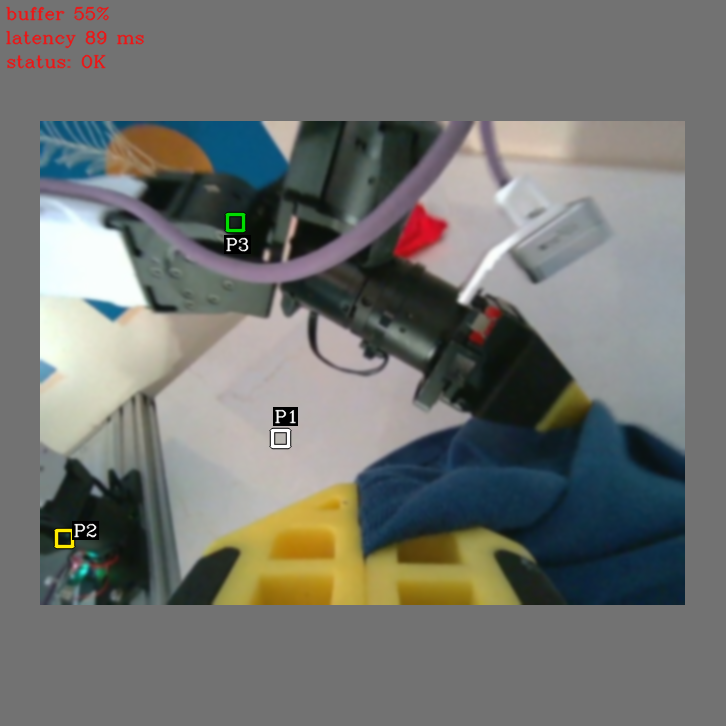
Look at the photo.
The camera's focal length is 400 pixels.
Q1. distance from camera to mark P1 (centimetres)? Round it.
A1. 48

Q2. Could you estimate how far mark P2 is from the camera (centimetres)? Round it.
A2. 44

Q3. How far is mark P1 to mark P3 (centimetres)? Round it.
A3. 33

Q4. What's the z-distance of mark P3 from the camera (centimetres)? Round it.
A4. 20

